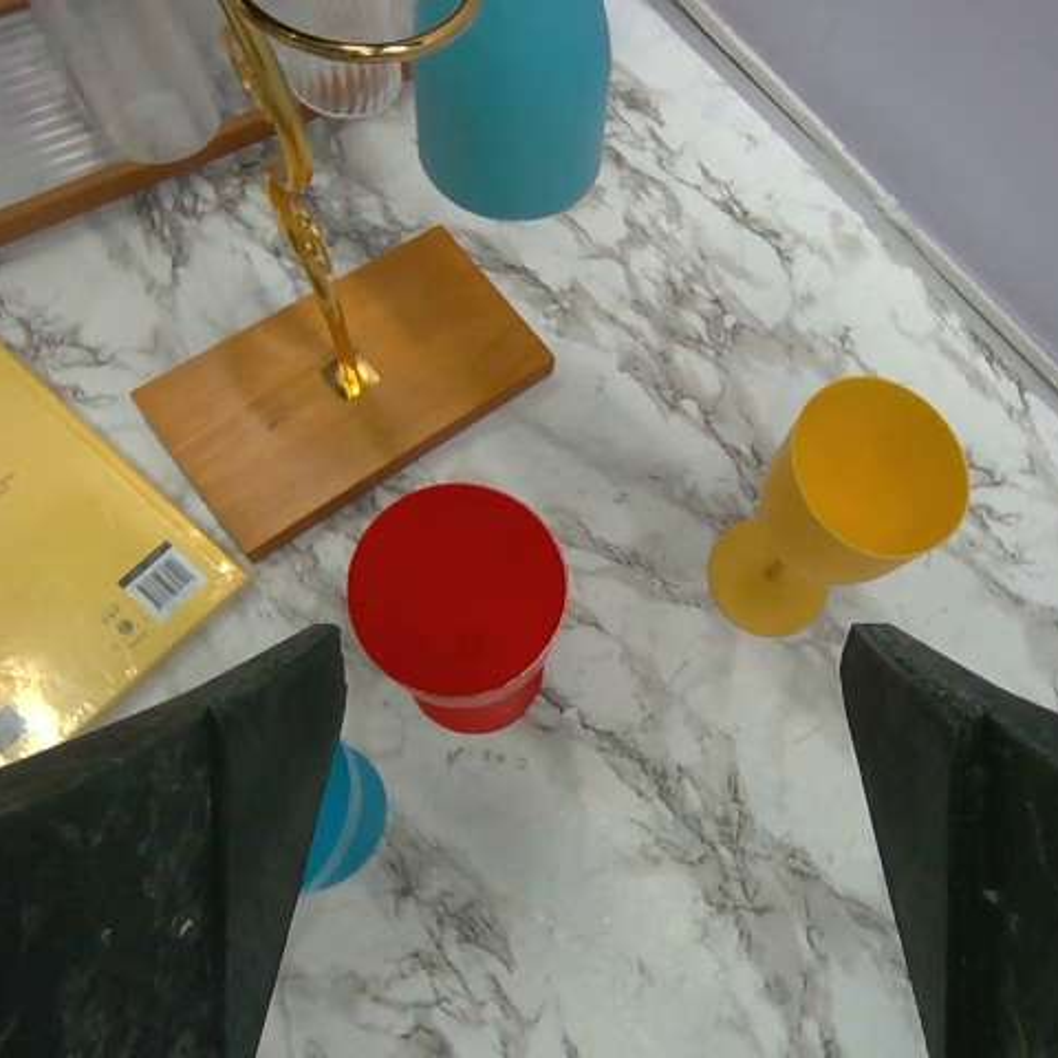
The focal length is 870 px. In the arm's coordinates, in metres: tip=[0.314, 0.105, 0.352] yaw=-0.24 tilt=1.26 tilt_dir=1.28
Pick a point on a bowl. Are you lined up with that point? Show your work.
Bowl: pixel (510, 100)
Going straight down, the gripper lands at: (514, 798)
Error right in the picture: about -0.020 m
Error up in the picture: about 0.231 m
Picture right, in the arm's axes = (cos(yaw), sin(yaw)) = (cos(-0.24), sin(-0.24)) = (0.971, -0.238)
Picture up, in the arm's axes = (-sin(yaw), cos(yaw)) = (0.238, 0.971)
Move = error right * picture right + error up * picture up = -0.020 * (0.971, -0.238) + 0.231 * (0.238, 0.971) = (0.036, 0.229) m
Target = tip + move = (0.314, 0.105) + (0.036, 0.229) = (0.350, 0.334) m
Distance to move = sqrt(0.036^2 + 0.229^2) = 0.232 m
Lined up (within 0.02 m)? 0.232 >= 0.02, so no
